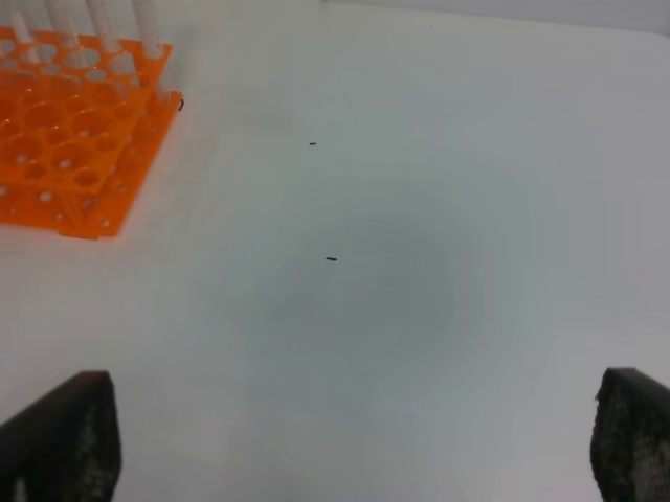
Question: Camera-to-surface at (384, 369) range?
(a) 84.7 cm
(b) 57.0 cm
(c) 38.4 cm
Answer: (c)

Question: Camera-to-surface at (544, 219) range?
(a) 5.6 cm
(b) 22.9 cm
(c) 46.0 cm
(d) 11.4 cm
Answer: (c)

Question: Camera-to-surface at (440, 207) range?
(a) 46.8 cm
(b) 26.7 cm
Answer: (a)

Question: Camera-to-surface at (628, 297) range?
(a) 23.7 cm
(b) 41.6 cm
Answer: (b)

